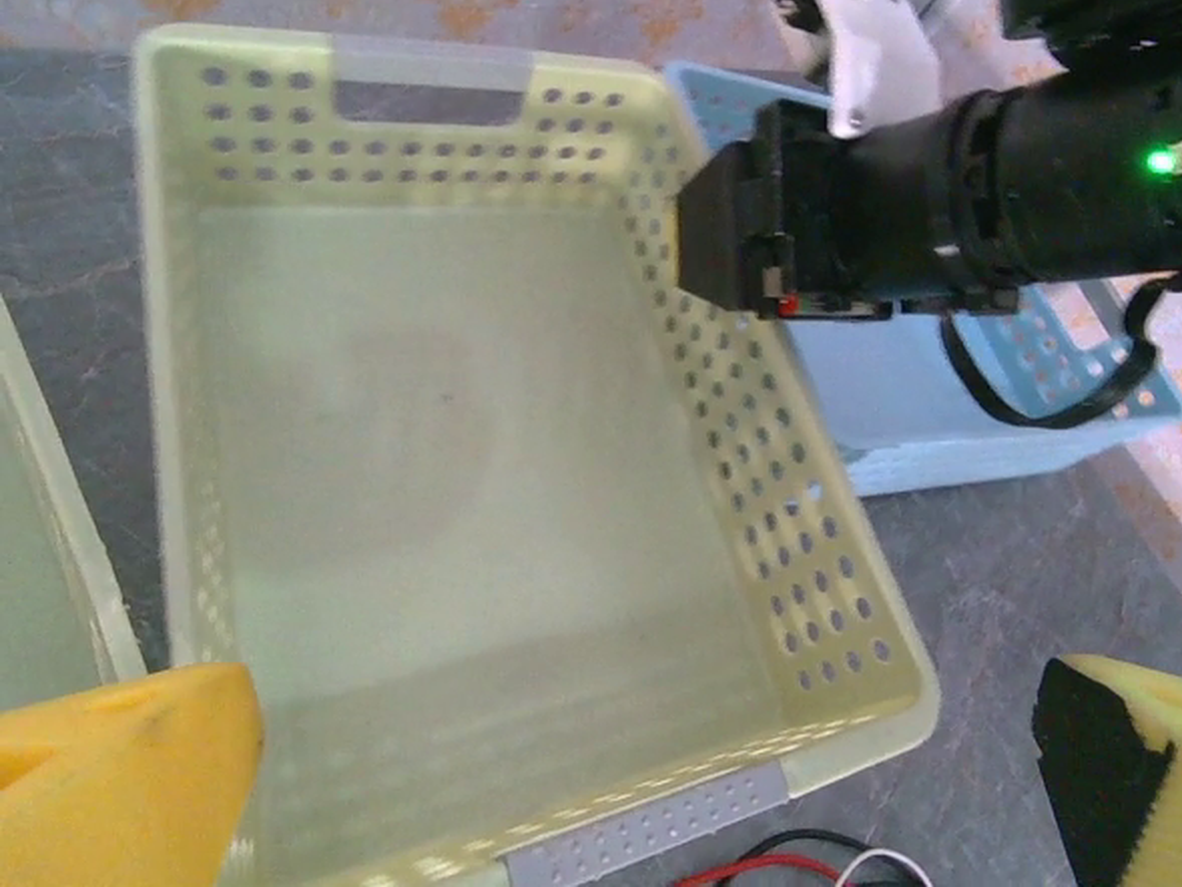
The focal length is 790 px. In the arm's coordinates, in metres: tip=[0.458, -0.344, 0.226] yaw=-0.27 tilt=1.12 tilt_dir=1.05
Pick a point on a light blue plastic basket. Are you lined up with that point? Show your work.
Light blue plastic basket: at (904, 410)
Going straight down, the gripper lands at: (360, 853)
Offset right in the image ≈ 0.253 m
Offset up in the image ≈ 0.230 m
Image right, in the arm's axes = (cos(yaw), sin(yaw)) = (cos(-0.27), sin(-0.27)) = (0.964, -0.267)
Image up, in the arm's axes = (-sin(yaw), cos(yaw)) = (0.267, 0.964)
Move = offset right × image right + offset up × image up = 0.253 × (0.964, -0.267) + 0.230 × (0.267, 0.964) = (0.305, 0.154) m
New position = tip + move = (0.458, -0.344) + (0.305, 0.154) = (0.763, -0.190) m
Length of the move = √(0.305² + 0.154²) = 0.342 m
Lined up (within 0.02 m)? 0.342 ≥ 0.02, so no
